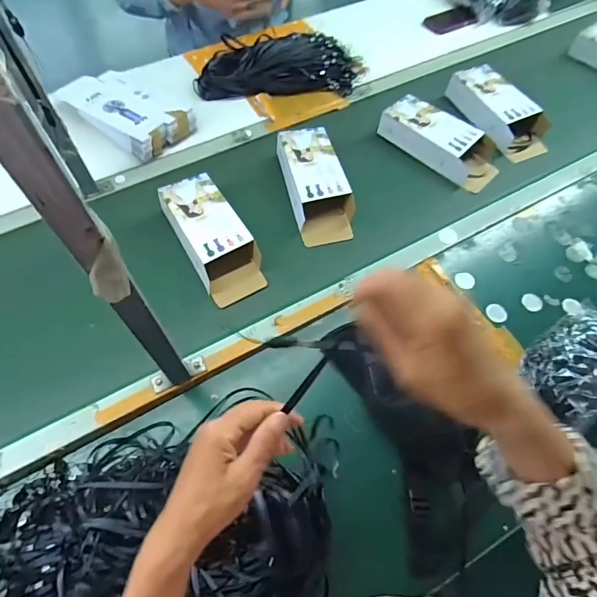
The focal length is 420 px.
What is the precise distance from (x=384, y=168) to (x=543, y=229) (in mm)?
361

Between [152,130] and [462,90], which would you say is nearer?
[152,130]

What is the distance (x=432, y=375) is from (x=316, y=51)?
39.05 inches

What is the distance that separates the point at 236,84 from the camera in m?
0.99

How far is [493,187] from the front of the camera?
2.782 ft

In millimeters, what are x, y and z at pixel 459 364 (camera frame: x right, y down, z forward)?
(94, 38, 246)

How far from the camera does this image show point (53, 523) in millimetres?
546

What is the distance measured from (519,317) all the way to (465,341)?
552mm

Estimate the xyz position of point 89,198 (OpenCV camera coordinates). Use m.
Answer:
(-0.405, -0.194, 0.815)

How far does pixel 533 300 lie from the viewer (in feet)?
2.35

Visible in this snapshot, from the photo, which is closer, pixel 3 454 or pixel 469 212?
pixel 3 454

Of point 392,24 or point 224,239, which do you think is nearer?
point 224,239

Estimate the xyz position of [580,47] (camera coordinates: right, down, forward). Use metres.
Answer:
(0.695, -0.619, 1.038)

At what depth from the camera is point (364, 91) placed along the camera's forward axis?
3.334 feet

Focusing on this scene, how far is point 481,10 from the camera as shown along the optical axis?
1.13m

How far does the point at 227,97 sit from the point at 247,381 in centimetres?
67.5

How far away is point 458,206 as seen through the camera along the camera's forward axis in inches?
34.14

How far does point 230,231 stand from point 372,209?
1.420 feet

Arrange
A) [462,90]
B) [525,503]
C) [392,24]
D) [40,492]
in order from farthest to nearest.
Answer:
[392,24], [462,90], [40,492], [525,503]

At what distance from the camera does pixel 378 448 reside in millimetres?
609

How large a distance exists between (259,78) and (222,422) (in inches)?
36.19

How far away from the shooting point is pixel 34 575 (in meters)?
0.52

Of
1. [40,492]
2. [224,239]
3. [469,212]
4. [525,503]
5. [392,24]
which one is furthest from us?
[392,24]
